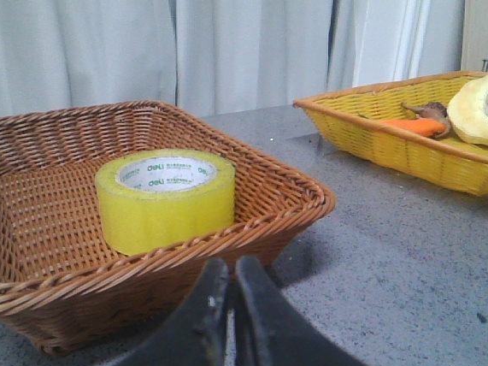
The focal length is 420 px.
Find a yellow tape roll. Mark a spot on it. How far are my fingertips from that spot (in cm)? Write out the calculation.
Where the fingertips would meet: pixel (228, 307), depth ≈ 11.6 cm
Yellow tape roll: pixel (161, 197), depth ≈ 29.3 cm
Forward = object depth - fingertip depth = 29.3 - 11.6 = 17.7 cm
Right of the fingertips ≈ -4.7 cm
Down from the fingertips ≈ -2.7 cm
Distance = sqrt(forward^2 + right^2 + down^2) = sqrt(17.7^2 + (-4.7)^2 + (-2.7)^2) = 18.5 cm
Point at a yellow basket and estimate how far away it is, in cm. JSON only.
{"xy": [345, 115], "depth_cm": 49.5}
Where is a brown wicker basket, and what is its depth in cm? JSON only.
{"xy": [30, 284], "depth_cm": 20.0}
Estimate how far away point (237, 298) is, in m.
0.102
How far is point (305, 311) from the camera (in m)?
0.286
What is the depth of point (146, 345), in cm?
6.7
